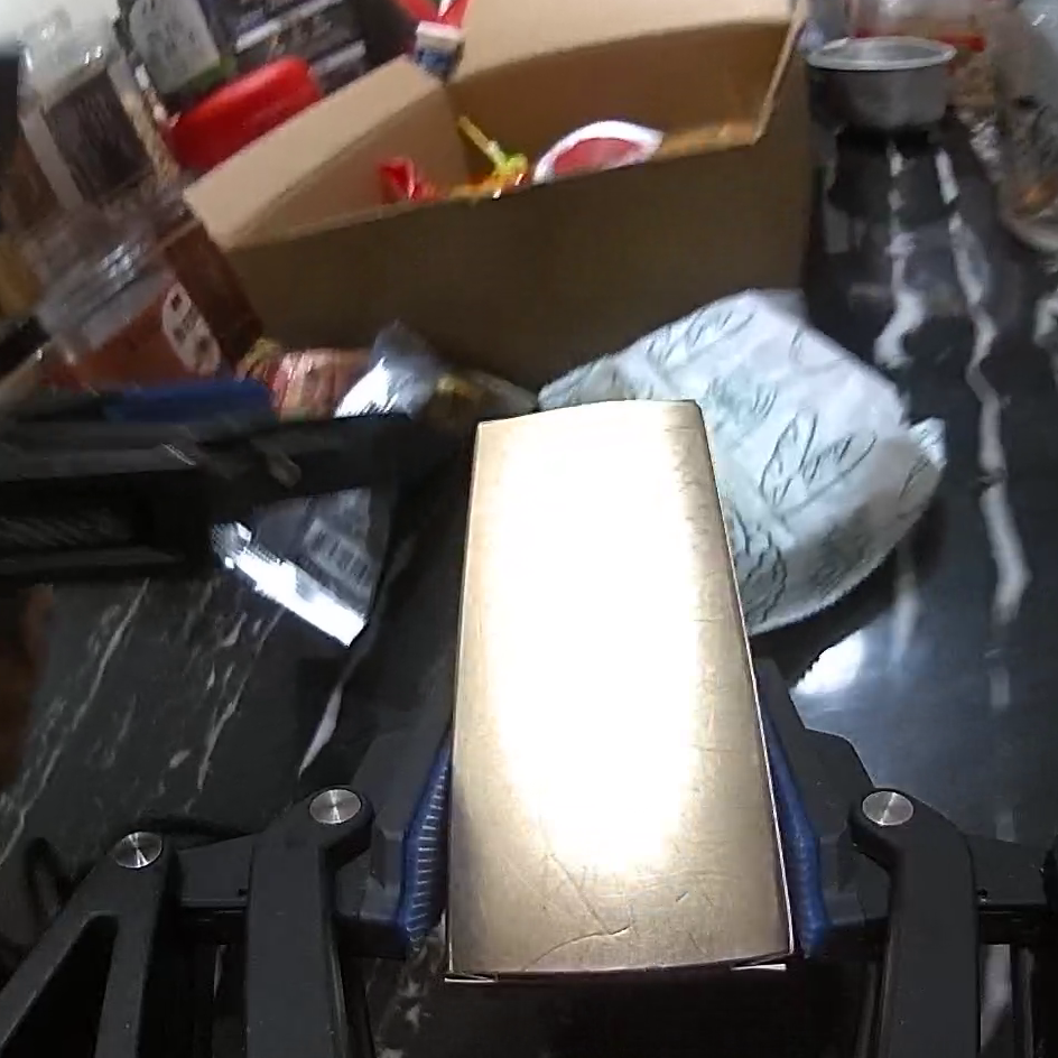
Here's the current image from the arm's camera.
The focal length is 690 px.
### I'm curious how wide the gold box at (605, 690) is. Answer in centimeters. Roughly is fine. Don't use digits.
Four centimetres.

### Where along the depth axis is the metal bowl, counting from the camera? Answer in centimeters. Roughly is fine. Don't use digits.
Thirty-four centimetres.

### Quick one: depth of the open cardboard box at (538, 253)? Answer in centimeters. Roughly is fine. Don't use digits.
Twenty-two centimetres.

